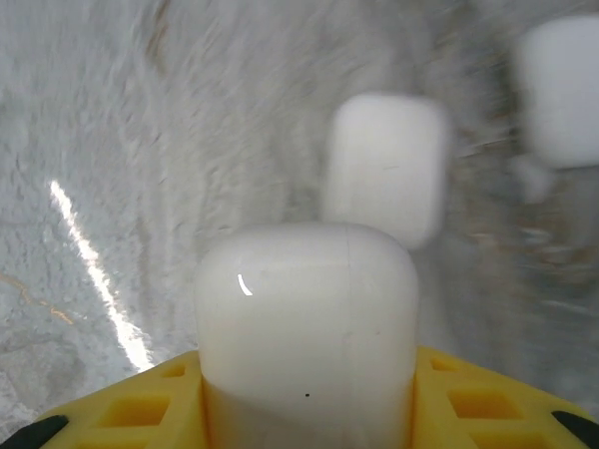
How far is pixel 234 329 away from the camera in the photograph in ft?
0.225

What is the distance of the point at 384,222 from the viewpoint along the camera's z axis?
0.469ft

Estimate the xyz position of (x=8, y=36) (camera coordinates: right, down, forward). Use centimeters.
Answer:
(-11.4, -7.4, 15.3)

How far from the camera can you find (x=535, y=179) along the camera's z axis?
167 mm

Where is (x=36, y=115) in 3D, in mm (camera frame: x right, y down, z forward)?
(-104, -43, 153)

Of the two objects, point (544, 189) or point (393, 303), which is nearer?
point (393, 303)

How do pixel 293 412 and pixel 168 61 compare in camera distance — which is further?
pixel 168 61

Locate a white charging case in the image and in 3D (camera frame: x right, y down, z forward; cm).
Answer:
(308, 333), at (0.2, 1.9, 6.7)

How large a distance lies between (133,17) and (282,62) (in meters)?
0.062

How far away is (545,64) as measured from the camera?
0.149 meters

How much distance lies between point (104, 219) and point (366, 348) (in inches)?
5.01

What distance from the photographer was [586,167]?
0.553ft

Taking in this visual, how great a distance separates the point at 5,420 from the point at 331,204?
15.2cm

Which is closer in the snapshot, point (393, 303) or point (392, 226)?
point (393, 303)

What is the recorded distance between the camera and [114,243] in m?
0.155

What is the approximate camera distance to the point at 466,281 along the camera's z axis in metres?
0.165

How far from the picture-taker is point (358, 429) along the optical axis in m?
0.069

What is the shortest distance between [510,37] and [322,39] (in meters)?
0.082
